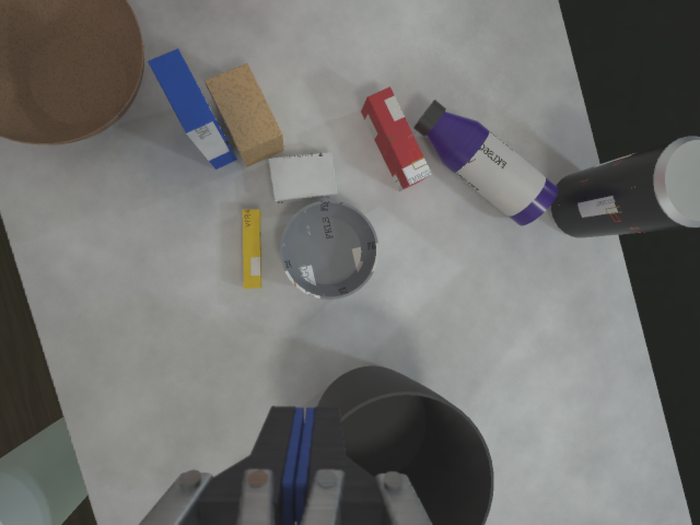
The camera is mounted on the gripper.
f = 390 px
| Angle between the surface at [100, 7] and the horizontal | 57 deg |
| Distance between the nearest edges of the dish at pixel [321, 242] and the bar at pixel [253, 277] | 2.0 cm |
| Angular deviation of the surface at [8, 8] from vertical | 33 deg |
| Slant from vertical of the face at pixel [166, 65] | 90 deg |
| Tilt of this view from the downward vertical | 8 deg |
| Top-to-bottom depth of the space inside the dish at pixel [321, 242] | 2.2 cm |
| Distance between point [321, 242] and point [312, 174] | 6.1 cm |
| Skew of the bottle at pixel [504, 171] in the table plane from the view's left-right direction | 36 deg |
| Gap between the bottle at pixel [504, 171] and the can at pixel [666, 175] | 1.5 cm |
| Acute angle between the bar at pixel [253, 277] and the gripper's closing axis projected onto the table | 88 deg |
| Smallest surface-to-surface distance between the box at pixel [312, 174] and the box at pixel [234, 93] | 0.4 cm |
